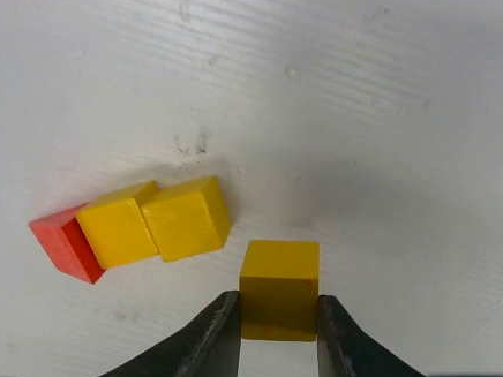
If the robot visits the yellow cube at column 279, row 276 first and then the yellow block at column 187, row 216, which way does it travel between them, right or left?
left
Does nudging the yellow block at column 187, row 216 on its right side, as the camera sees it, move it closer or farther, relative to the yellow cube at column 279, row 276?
farther
